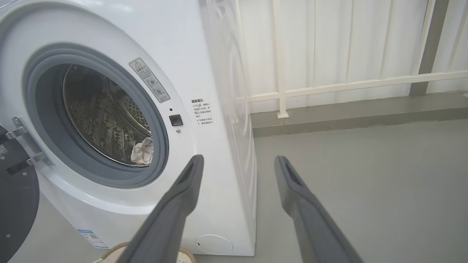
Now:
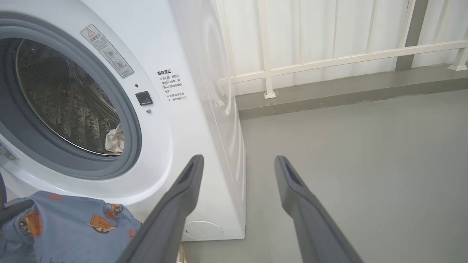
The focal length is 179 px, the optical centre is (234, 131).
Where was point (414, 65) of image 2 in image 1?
[428, 92]
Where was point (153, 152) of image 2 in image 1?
[177, 166]
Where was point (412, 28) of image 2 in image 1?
[425, 56]
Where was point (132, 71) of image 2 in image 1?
[169, 98]
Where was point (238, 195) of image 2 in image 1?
[250, 212]
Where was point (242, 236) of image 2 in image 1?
[252, 254]
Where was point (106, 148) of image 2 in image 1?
[132, 159]
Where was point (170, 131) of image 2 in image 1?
[195, 150]
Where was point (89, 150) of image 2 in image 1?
[117, 161]
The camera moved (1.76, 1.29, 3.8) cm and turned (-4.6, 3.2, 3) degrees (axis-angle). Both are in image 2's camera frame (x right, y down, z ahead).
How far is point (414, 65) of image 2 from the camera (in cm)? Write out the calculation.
In image 1: (428, 92)
Lens distortion: too large to triangulate
Depth ≈ 99.5 cm
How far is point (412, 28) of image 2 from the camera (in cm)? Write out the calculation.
In image 1: (425, 56)
Lens distortion: too large to triangulate
Depth ≈ 85.4 cm
